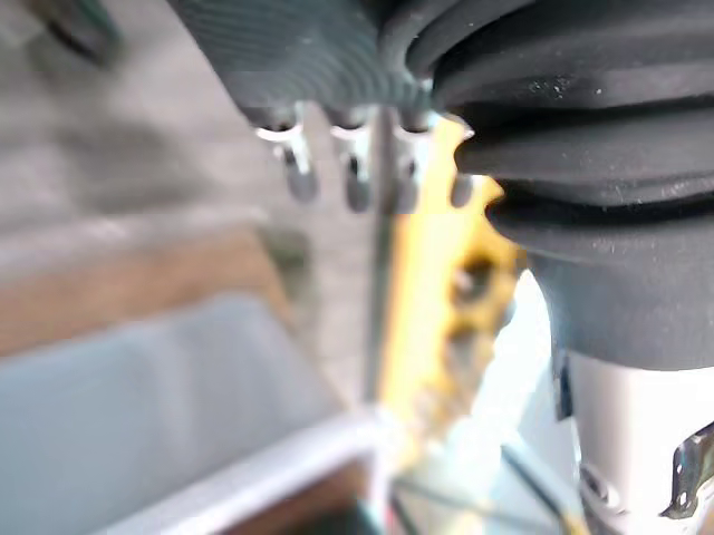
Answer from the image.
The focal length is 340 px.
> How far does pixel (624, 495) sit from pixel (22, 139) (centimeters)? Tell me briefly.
distance from pixel (22, 139) to pixel (624, 495) is roughly 64.9 centimeters
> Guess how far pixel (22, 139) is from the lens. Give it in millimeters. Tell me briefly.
Pixel (22, 139) appears at a camera distance of 422 millimeters.
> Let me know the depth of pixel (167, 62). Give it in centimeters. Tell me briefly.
Measured from the camera, pixel (167, 62) is 45.6 centimeters away.
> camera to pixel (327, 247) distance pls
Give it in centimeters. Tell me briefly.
Relative to the camera, pixel (327, 247) sits at a depth of 77.7 centimeters.
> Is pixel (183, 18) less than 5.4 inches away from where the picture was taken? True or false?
true
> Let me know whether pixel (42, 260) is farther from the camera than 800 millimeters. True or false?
false
